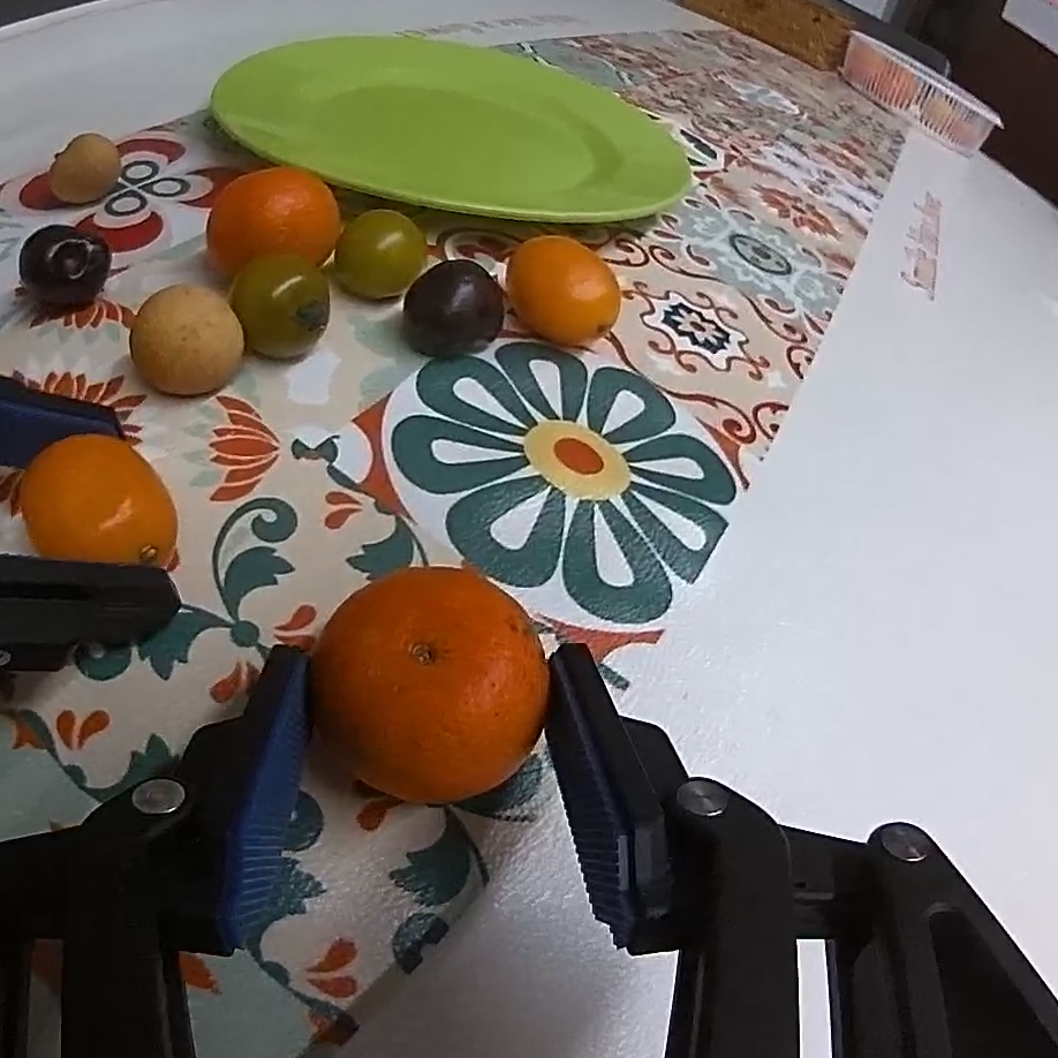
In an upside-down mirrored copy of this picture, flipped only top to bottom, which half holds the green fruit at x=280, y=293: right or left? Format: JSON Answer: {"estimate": "left"}
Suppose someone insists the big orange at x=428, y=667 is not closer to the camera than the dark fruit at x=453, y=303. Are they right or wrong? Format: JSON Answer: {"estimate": "wrong"}
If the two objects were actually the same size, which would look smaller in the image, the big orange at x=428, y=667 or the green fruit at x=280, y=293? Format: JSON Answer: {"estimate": "the green fruit"}
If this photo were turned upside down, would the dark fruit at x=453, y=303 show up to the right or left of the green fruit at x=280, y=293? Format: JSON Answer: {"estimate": "left"}
